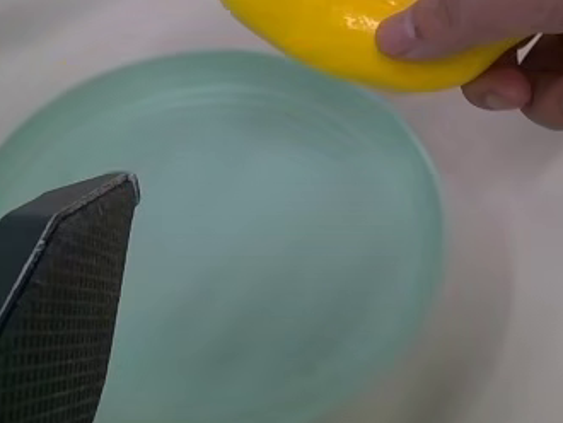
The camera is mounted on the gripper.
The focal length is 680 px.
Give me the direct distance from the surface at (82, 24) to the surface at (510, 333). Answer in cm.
approx. 28.0 centimetres
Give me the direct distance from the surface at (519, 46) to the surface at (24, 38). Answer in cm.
approx. 27.5 centimetres
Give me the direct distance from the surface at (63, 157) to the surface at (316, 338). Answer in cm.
approx. 14.2 centimetres
